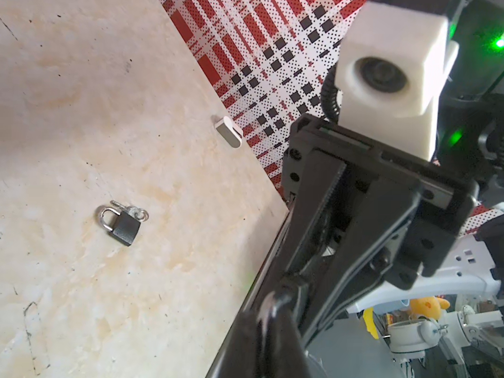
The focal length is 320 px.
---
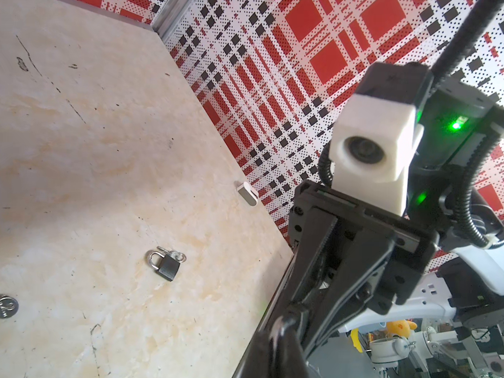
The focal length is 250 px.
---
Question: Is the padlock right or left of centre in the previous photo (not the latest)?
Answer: Left

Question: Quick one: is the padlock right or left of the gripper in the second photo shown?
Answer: Left

